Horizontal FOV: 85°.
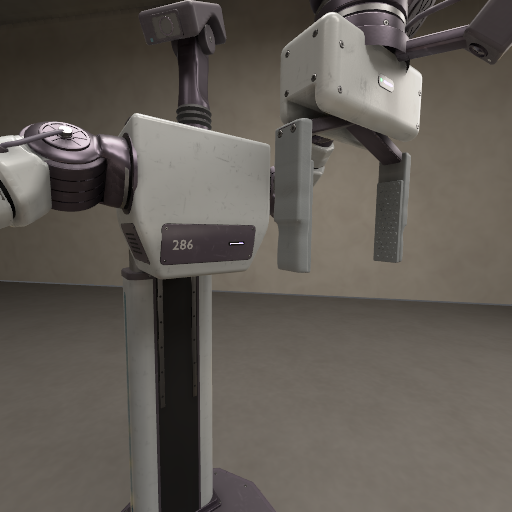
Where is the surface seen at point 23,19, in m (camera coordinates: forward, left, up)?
(4.801, 4.014, 4.083)

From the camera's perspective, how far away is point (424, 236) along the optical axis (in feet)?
13.477

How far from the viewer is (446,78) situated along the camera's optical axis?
12.742 ft

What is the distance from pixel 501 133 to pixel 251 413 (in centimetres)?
484.0

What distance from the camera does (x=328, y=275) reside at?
4386mm

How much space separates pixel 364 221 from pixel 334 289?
114.2cm

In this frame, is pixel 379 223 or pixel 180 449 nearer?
pixel 379 223

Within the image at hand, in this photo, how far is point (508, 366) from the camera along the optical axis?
6.988 feet

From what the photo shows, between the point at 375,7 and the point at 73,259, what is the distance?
6.022 meters

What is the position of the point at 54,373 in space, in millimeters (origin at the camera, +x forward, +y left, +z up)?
(1953, 1415, -825)

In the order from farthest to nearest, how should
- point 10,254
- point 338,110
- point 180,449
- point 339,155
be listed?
point 10,254
point 339,155
point 180,449
point 338,110

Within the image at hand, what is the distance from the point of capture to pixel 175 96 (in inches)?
178.59

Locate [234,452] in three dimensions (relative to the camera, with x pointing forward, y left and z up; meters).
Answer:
(1.276, 0.099, -0.901)

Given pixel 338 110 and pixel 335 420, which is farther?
pixel 335 420

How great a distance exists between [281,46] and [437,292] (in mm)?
4376

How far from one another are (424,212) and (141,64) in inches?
199.15

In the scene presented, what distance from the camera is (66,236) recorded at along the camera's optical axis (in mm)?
5097

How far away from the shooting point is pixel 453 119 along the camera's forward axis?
3914 mm

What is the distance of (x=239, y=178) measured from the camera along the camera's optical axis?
0.511 meters

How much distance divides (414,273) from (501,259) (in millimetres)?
1162

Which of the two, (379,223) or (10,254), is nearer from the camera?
(379,223)

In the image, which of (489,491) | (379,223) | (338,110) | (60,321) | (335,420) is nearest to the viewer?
(338,110)

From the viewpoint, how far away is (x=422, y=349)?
2422 mm
